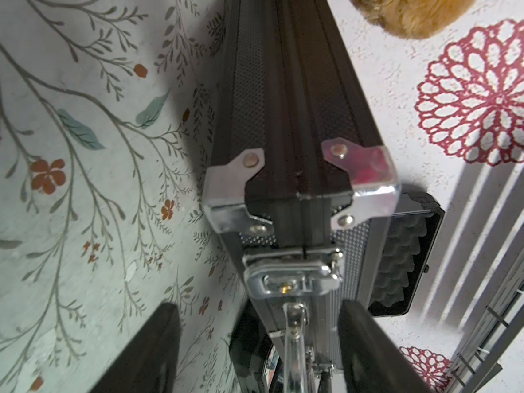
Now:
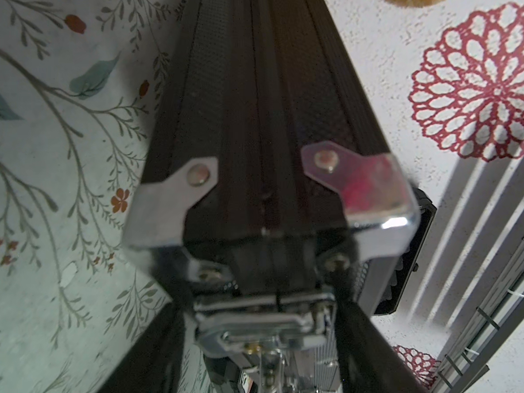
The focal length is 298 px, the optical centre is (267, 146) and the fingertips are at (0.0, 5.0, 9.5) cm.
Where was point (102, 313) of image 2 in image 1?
[153, 305]
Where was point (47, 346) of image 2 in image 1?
[115, 330]
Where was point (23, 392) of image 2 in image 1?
[99, 366]
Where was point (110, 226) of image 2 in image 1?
[160, 231]
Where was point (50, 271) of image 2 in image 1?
[119, 268]
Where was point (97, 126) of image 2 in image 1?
[153, 149]
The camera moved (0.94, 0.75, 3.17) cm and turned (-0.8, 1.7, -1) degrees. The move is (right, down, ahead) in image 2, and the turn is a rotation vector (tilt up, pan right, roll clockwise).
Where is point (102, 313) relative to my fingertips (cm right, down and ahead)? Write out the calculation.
Same point in image 1: (153, 305)
Lens distortion: small
Without the rotation = (153, 305) rotated by (0.8, -1.7, 1) degrees = (141, 299)
Parallax in x = 141 − 102 = 39 px
Pixels from centre = 141 − 267 = -126 px
Depth = (focal length × move right − pixels from centre × move ahead) ÷ parallax = (298 × 0.94 − (-126) × 3.17) ÷ 39 = (280.12 − (-399.42)) ÷ 39 = 679.54 ÷ 39 = 17.4 cm
Right of the camera ≈ -9.6 cm
Down from the camera ≈ 9.2 cm
Offset = (right, down, depth) − fingertips = (-9.6, 9.2, 17.4) − (0.0, 5.0, 9.5) = (-9.6, 4.2, 7.9) cm
Between the fingers? no
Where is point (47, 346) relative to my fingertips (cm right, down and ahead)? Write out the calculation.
Same point in image 1: (115, 330)
Lens distortion: small
Without the rotation = (115, 330) rotated by (0.8, -1.7, 1) degrees = (102, 324)
Parallax in x = 102 − 47 = 55 px
Pixels from centre = 102 − 267 = -165 px
Depth = (focal length × move right − pixels from centre × move ahead) ÷ parallax = (298 × 0.94 − (-165) × 3.17) ÷ 55 = (280.12 − (-523.05)) ÷ 55 = 803.17 ÷ 55 = 14.6 cm
Right of the camera ≈ -10.7 cm
Down from the camera ≈ 9.2 cm
Offset = (right, down, depth) − fingertips = (-10.7, 9.2, 14.6) − (0.0, 5.0, 9.5) = (-10.7, 4.2, 5.1) cm
Between the fingers? no
